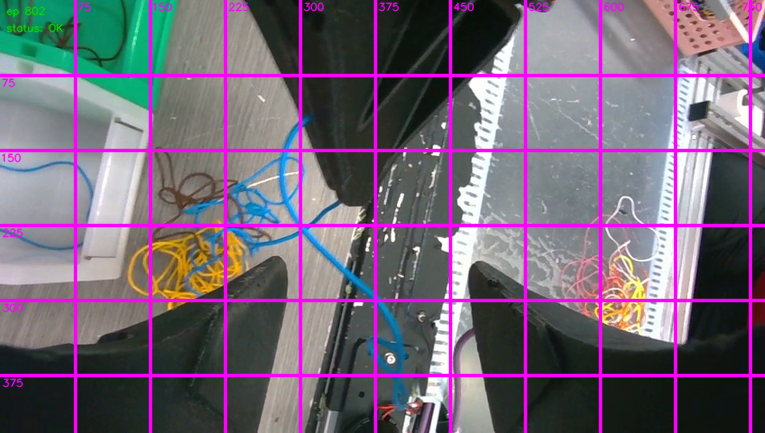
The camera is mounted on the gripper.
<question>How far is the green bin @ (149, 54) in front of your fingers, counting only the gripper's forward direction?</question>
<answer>Approx. 0.177 m.</answer>
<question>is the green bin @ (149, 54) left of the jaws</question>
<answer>yes</answer>
